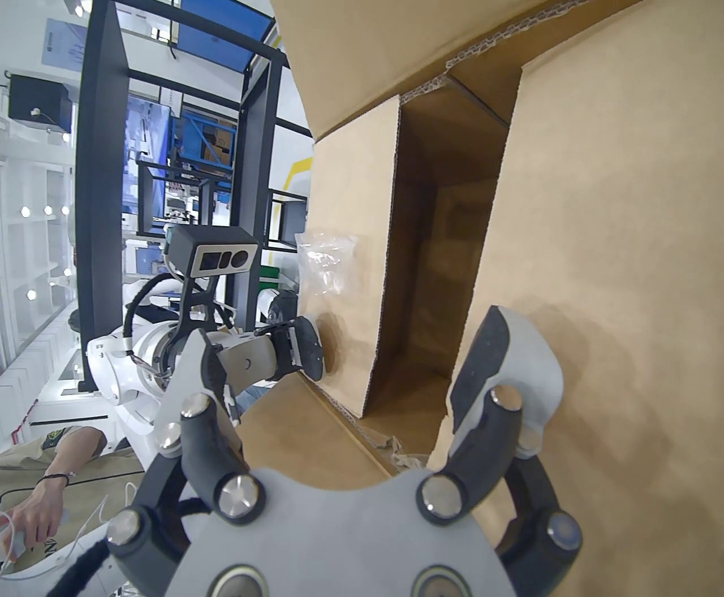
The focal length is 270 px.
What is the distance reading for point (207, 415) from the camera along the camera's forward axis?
76 millimetres

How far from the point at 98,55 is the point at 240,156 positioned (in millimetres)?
419

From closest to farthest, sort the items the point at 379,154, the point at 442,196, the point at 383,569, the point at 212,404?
the point at 383,569 → the point at 212,404 → the point at 379,154 → the point at 442,196

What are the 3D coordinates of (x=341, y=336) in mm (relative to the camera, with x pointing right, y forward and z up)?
(-8, 232, -26)

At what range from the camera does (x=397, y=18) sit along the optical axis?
0.445 feet

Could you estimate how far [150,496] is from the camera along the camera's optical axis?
0.070m

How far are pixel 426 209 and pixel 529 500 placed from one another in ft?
1.054

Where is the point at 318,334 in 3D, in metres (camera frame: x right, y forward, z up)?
(-0.030, 0.248, -0.026)

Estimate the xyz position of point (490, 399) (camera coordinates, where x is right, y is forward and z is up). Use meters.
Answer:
(0.038, 0.074, -0.025)

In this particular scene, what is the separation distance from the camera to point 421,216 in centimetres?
34.2

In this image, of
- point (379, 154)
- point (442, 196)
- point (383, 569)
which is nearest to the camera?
point (383, 569)

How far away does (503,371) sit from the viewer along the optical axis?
0.080 m

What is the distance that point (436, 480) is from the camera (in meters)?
0.061

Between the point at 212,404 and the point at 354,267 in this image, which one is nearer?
the point at 212,404

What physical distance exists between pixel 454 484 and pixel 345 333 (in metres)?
0.171

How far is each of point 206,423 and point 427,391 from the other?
23.7 cm

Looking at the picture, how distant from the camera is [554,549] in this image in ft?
0.198

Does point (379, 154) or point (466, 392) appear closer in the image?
point (466, 392)

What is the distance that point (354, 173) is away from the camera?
0.207m

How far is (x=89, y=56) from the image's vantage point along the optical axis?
421 mm

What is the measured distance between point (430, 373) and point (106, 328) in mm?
776

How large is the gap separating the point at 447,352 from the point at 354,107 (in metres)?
0.258

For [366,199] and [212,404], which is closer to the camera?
[212,404]
